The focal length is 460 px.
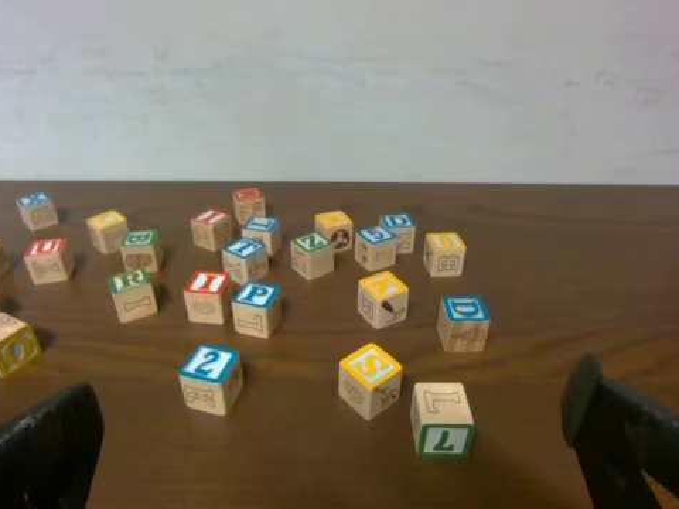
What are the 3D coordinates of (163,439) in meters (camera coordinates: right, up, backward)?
(-0.107, -0.112, -0.275)

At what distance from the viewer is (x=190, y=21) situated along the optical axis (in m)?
0.51

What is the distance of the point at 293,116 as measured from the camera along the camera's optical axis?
0.57 meters

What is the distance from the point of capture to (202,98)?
1.822 feet

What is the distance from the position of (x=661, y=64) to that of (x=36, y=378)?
70.2 cm

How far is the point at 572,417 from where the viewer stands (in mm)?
94

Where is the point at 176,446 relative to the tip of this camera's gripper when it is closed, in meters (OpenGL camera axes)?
(-0.095, -0.080, -0.176)

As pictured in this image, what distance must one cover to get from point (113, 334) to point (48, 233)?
21.3 centimetres

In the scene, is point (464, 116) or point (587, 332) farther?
point (464, 116)

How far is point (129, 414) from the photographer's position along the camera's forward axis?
290 mm

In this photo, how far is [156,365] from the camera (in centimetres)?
32.6

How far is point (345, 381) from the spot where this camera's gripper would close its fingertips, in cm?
20.1

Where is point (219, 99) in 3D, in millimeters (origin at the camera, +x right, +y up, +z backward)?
(-147, 190, -556)

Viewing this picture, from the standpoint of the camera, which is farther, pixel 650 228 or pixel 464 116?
pixel 464 116

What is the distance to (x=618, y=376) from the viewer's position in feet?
1.05

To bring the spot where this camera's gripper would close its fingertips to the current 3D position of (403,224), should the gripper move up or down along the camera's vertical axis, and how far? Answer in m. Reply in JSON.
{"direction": "up", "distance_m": 0.064}

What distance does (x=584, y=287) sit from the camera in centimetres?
41.1

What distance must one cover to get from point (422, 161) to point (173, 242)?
326mm

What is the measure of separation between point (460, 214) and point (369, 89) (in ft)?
0.60

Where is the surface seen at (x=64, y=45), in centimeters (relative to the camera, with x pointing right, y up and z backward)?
(-32.2, 24.4, -52.2)

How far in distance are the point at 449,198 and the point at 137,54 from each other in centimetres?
40.9

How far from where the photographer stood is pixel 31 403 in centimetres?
29.7

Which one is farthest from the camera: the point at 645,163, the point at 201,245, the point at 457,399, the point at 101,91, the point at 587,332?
the point at 645,163

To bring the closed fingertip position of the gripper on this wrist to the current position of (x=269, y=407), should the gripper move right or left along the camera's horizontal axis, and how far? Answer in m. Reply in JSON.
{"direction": "left", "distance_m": 0.043}

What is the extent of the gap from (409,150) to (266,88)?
0.638 ft

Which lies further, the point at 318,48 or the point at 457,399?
the point at 318,48

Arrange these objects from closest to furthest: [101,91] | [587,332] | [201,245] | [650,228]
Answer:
[587,332] → [201,245] → [650,228] → [101,91]
